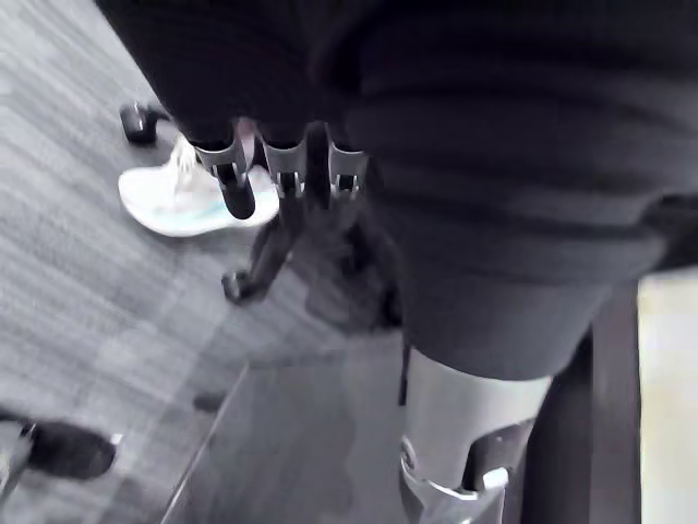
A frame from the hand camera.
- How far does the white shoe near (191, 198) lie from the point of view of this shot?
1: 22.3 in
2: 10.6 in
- 1
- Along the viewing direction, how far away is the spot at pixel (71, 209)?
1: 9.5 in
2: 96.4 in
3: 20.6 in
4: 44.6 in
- 3
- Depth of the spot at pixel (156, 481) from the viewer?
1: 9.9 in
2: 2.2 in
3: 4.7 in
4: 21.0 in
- 4
